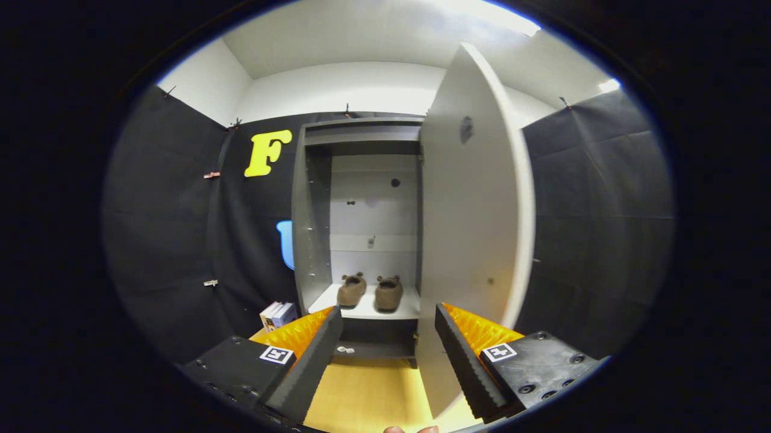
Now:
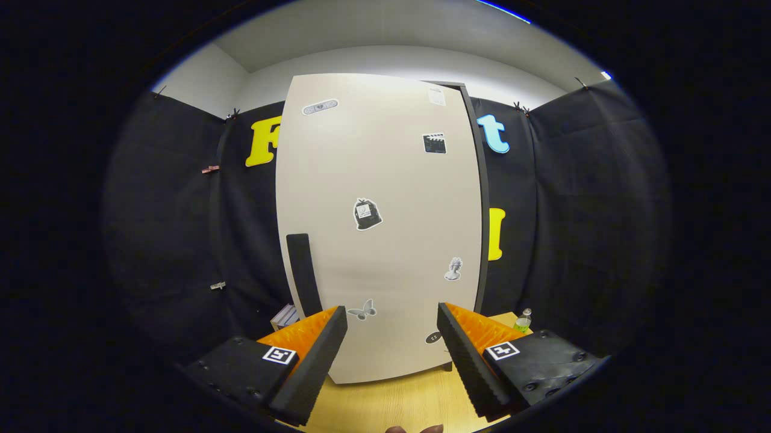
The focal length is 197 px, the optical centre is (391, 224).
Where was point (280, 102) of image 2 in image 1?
[281, 117]
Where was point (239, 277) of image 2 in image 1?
[231, 276]
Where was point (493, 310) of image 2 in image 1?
hidden
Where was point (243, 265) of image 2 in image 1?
[236, 265]
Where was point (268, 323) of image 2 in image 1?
[257, 317]
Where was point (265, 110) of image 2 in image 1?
[266, 123]
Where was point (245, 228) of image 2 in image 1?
[241, 232]
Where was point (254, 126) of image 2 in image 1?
[254, 138]
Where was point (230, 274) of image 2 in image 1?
[223, 273]
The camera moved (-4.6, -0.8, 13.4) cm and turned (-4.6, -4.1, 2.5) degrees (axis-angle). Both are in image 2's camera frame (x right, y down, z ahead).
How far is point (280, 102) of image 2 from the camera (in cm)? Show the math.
In image 1: (281, 117)
Lens distortion: too large to triangulate
Estimated depth ~ 72.8 cm
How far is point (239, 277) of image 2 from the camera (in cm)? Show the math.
In image 1: (231, 276)
Lens distortion: too large to triangulate
Estimated depth ~ 70.6 cm
